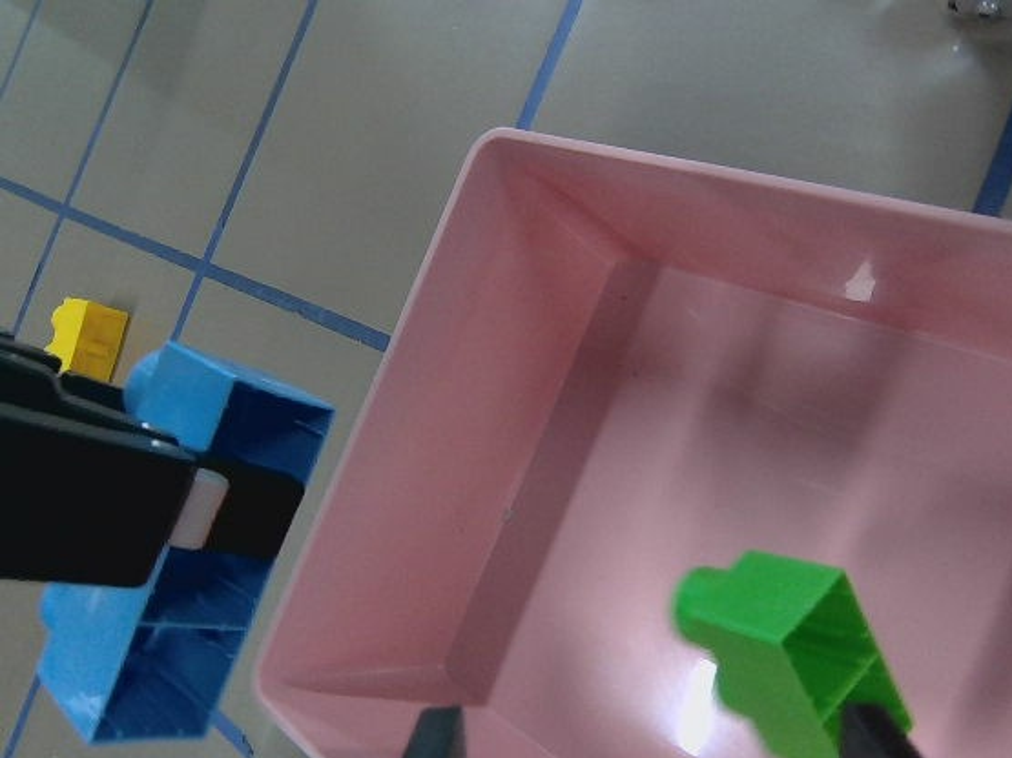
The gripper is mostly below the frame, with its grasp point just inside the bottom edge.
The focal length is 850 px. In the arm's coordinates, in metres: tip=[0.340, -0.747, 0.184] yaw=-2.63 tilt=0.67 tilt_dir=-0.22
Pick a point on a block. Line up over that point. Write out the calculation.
Block: at (779, 620)
Going straight down, the gripper lands at: (791, 732)
Error right in the picture ~ 0.005 m
Error up in the picture ~ 0.027 m
Picture right, in the arm's axes = (cos(yaw), sin(yaw)) = (cos(-2.63), sin(-2.63)) = (-0.872, -0.490)
Picture up, in the arm's axes = (-sin(yaw), cos(yaw)) = (0.490, -0.872)
Move = error right * picture right + error up * picture up = 0.005 * (-0.872, -0.490) + 0.027 * (0.490, -0.872) = (0.009, -0.026) m
Target = tip + move = (0.340, -0.747) + (0.009, -0.026) = (0.349, -0.773) m
Distance to move = sqrt(0.009**2 + (-0.026)**2) = 0.028 m
Lined up before moving (within 0.02 m)? 0.028 >= 0.02, so no
